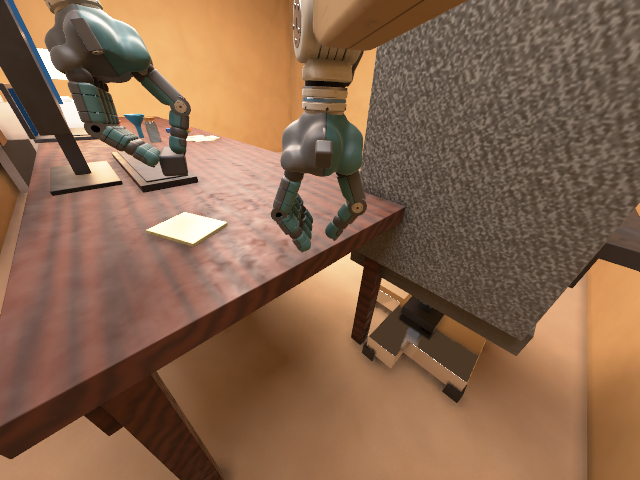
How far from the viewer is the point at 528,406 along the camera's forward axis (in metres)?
0.912

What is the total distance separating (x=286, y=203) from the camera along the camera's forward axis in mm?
322

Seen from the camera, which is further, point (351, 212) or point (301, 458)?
point (301, 458)

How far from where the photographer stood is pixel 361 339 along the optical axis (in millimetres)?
1085

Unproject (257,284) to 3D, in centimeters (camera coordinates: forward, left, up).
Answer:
(37.0, 10.2, -7.3)

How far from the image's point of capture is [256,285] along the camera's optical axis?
0.368 metres

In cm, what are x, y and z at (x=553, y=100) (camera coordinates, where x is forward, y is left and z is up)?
(39.8, -41.2, 24.6)

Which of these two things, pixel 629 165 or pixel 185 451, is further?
pixel 185 451

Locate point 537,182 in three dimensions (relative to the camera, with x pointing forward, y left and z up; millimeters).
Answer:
(449, -433, 114)

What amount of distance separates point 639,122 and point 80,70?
0.810 m

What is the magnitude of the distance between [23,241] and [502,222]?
100.3cm

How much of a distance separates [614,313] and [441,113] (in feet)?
4.665

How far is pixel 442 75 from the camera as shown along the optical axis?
1.632ft

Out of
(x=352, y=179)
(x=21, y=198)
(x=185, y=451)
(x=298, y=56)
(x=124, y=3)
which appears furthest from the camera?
(x=124, y=3)

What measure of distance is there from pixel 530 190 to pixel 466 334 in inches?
32.34

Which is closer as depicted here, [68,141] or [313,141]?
[313,141]

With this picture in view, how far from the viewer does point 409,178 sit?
2.070 ft

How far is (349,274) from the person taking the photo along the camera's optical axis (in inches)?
61.18

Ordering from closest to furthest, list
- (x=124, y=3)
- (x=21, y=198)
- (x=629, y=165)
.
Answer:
(x=629, y=165) → (x=21, y=198) → (x=124, y=3)

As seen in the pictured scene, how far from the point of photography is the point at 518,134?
44.5 cm

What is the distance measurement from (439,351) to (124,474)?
3.867 ft

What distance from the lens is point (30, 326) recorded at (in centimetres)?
29.0

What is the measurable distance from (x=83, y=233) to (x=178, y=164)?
0.273m
